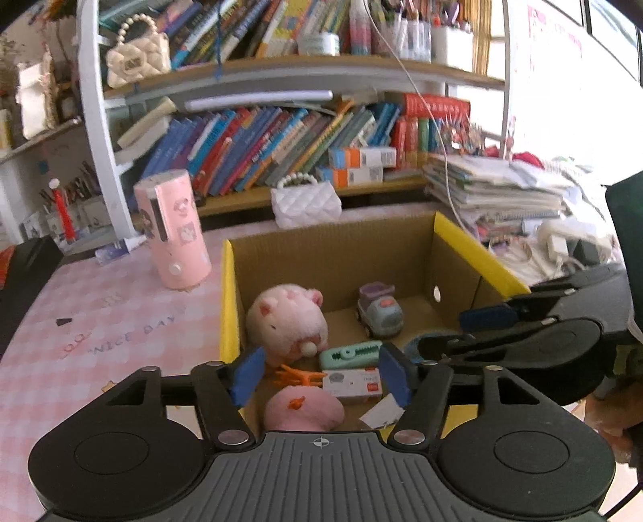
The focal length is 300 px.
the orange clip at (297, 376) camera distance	0.243 m.
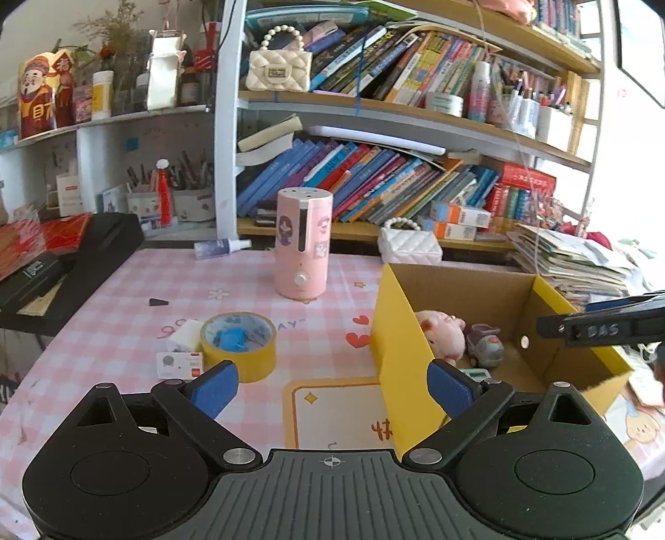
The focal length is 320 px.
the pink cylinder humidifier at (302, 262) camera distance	0.471 m.
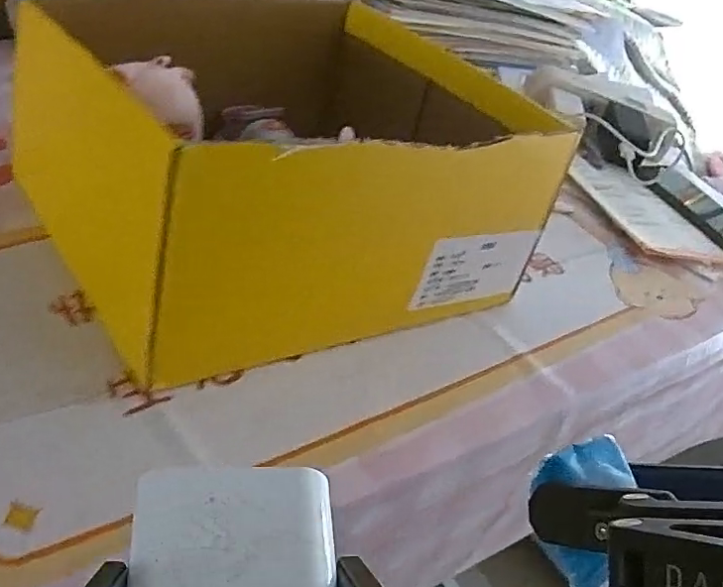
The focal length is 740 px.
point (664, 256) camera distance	0.594 m.
